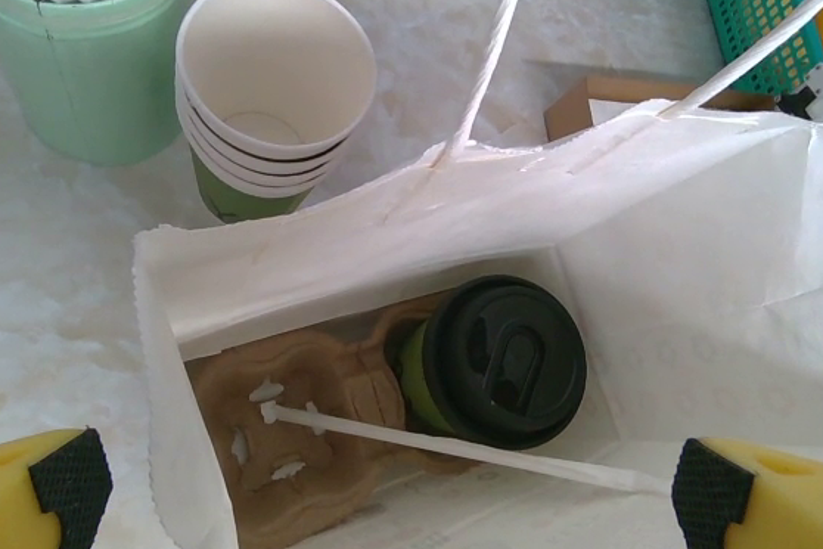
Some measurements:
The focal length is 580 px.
how should u move the fingers to reach the pale green cup at (87,70) (side, height, depth)
Answer: left: 0.144 m, then up: 0.029 m, then forward: 0.212 m
quick check: the white paper bag at (692,232) left or right of the tool tip
Answer: right
Looking down from my wrist, is the takeout coffee at (499,365) off to my left? Write 1 for yes and 0 for no.
Answer: 0
Is the thin white stick at (441,442) on the left or right of the gripper as seen in the photo?
Answer: right
what sideways move puts the gripper in line with the brown cardboard carrier at (294,431)?
Answer: left: 0.059 m
